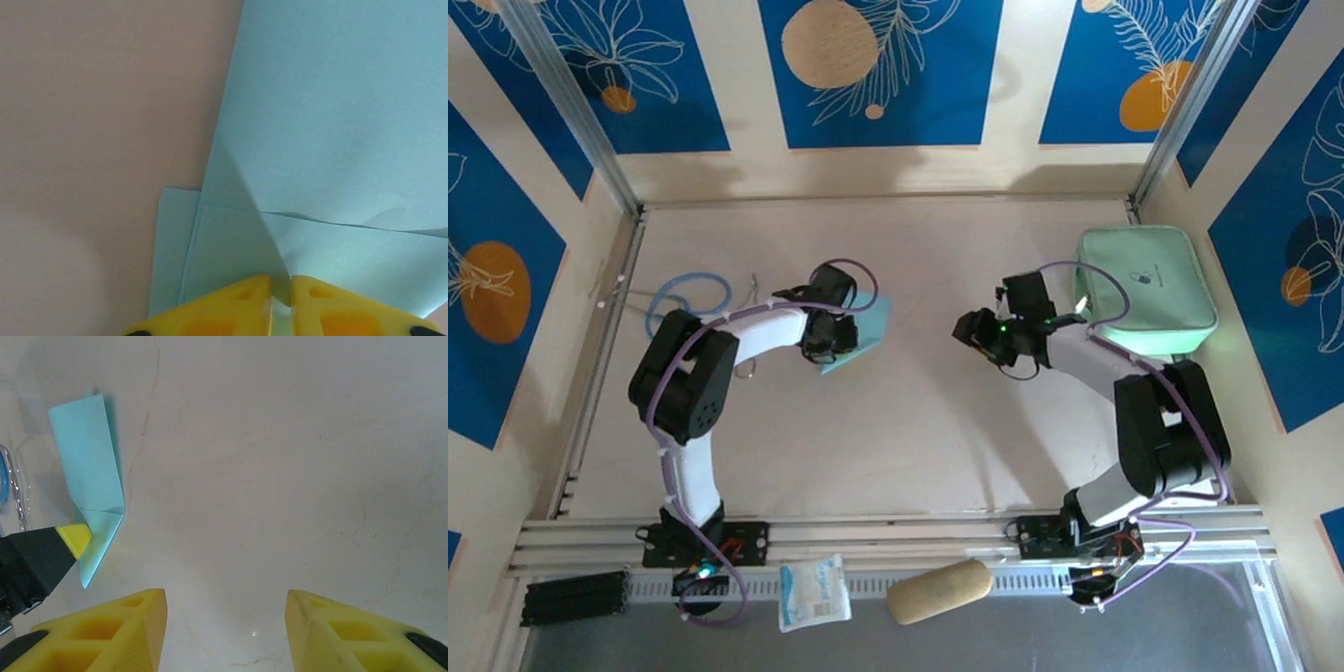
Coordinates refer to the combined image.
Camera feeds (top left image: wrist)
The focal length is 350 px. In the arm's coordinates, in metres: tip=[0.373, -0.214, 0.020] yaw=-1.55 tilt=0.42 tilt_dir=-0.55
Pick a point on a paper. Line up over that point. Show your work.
Paper: at (371, 86)
Where the gripper would land: (279, 291)
Offset right in the image ≈ 0.025 m
Offset up in the image ≈ 0.054 m
Image right, in the arm's axes = (cos(yaw), sin(yaw)) = (cos(-1.55), sin(-1.55)) = (0.021, -1.000)
Image up, in the arm's axes = (-sin(yaw), cos(yaw)) = (1.000, 0.021)
Move = offset right × image right + offset up × image up = 0.025 × (0.021, -1.000) + 0.054 × (1.000, 0.021) = (0.055, -0.024) m
Target = tip + move = (0.373, -0.214) + (0.055, -0.024) = (0.428, -0.238) m
Length of the move = √(0.055² + (-0.024)²) = 0.060 m
Already lined up (within 0.02 m)? 0.060 ≥ 0.02, so no
